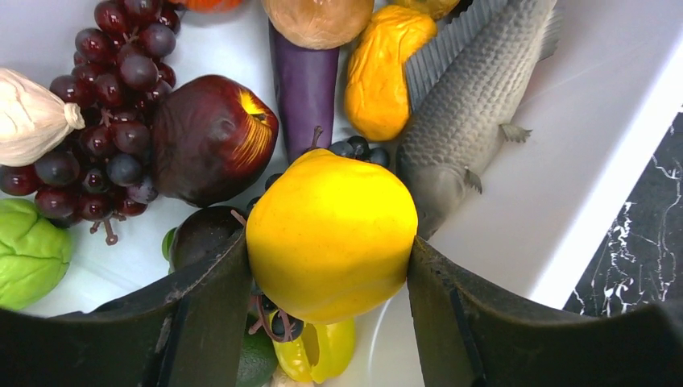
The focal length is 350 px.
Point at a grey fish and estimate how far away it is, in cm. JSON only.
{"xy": [470, 68], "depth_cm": 20.1}
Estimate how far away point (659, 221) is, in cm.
31.7
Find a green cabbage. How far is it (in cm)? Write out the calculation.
Position in the image: (36, 245)
Endpoints: (36, 207), (36, 301)
Size in the image = 301 - 207 = 94 px
Physical size ~ 5.7 cm
Distance from the camera = focal length * physical size / size in the image = 350 * 5.7 / 94 = 21.2 cm
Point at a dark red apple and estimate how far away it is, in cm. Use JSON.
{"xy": [214, 126], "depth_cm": 19.4}
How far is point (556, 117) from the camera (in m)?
0.192
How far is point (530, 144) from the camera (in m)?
0.202
